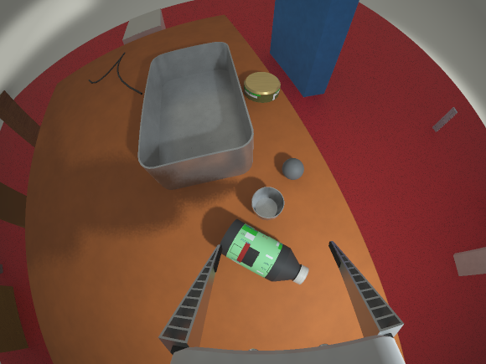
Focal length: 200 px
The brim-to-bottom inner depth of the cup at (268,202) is 3.6cm.
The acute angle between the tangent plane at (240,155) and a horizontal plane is 90°.
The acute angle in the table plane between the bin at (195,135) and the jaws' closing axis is 77°.
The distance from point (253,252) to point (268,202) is 10.4cm.
